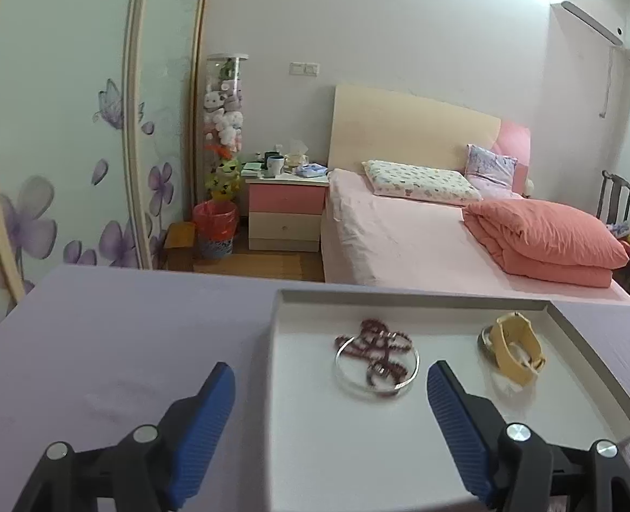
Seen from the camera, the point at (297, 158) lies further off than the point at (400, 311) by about 1.667 m.
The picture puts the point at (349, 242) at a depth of 1.288 m.
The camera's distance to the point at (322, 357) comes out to 0.278 m.
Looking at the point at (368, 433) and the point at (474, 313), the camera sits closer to the point at (368, 433).
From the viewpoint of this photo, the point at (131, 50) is 0.989 m away.
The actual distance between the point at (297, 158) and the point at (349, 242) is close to 0.922 m.
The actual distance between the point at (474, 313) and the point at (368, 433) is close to 0.191 m.
